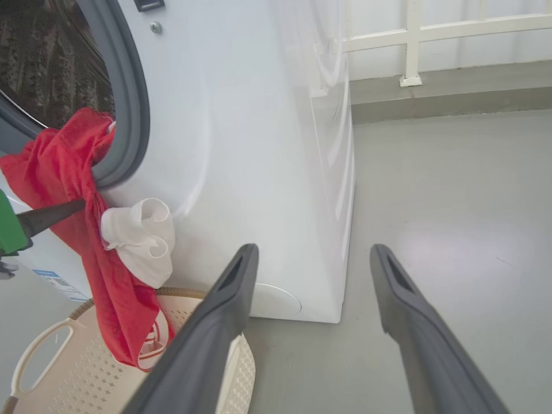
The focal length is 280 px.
**For the white washing machine located at x=259, y=143 and pixel x=94, y=244, which is farther from the camera?**
Pixel x=94, y=244.

**For pixel x=181, y=275 and pixel x=163, y=135, which is farther from the camera?**
Pixel x=181, y=275.

**For pixel x=52, y=270 and pixel x=391, y=387, which is farther from the camera?**
Pixel x=52, y=270.

